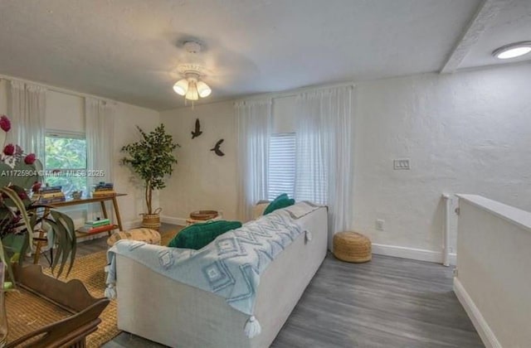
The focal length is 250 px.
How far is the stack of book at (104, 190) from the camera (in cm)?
386.1
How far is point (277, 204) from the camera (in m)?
2.802
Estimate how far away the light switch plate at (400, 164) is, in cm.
316.8
